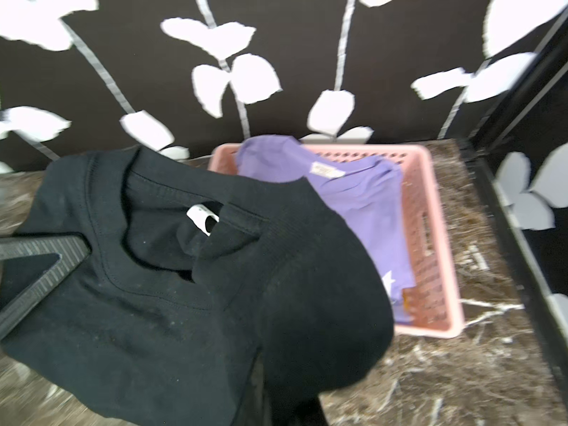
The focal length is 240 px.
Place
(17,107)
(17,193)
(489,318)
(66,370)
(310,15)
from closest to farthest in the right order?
(66,370), (310,15), (489,318), (17,107), (17,193)

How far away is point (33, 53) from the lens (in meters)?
0.346

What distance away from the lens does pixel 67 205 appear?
14.0 centimetres

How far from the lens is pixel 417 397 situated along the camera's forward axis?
0.303m

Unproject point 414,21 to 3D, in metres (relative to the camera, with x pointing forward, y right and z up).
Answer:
(0.323, 0.170, 0.232)

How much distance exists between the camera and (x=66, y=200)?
0.140 metres

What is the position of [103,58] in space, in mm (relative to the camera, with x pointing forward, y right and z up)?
(354, -271, 217)

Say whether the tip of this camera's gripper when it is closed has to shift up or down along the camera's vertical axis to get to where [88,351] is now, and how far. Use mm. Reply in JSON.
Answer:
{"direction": "down", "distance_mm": 27}

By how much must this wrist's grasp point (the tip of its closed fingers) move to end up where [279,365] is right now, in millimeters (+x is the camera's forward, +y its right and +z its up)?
(-14, 1, 5)

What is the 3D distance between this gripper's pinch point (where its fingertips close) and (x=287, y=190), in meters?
0.071

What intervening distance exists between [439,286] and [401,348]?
0.321 ft

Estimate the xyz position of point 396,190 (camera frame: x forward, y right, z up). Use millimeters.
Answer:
(361, 166, 31)

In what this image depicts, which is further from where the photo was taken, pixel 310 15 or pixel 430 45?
pixel 430 45

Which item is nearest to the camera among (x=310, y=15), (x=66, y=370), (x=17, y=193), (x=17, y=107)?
(x=66, y=370)

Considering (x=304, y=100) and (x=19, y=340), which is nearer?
(x=19, y=340)

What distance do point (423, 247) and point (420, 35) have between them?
10.70 inches

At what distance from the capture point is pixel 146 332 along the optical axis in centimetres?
14.5

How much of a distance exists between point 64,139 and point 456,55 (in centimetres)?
72.0

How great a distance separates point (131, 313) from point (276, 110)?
0.384 metres

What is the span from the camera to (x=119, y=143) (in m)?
0.494

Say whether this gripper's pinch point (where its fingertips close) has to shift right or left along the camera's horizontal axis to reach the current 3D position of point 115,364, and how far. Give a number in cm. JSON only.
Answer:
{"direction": "left", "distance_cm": 10.2}

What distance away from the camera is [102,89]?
0.397m

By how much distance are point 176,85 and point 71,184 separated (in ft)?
1.046

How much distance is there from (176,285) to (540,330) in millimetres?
519

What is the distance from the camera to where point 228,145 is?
40.2cm

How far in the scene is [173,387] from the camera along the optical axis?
0.140 meters

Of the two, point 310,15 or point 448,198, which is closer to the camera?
point 310,15
